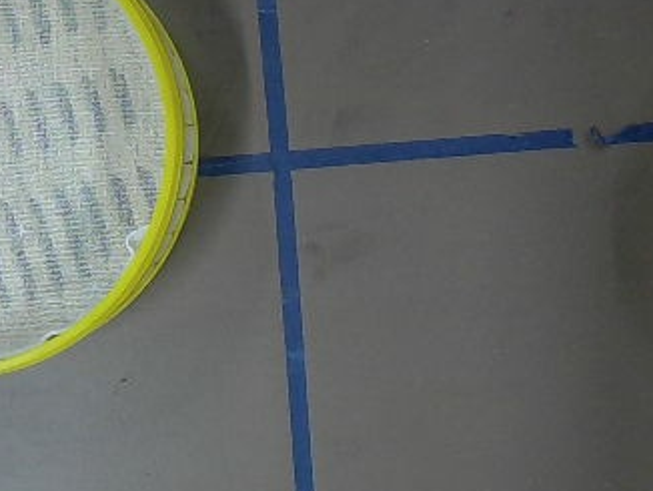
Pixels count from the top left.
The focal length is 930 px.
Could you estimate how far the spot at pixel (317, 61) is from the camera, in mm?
480 mm

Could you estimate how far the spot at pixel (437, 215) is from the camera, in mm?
490 mm

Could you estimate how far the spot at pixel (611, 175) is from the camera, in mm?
493 mm

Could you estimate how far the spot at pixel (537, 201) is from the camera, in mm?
492 mm

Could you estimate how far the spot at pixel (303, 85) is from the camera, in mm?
481 mm

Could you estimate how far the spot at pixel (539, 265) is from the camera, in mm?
495 mm

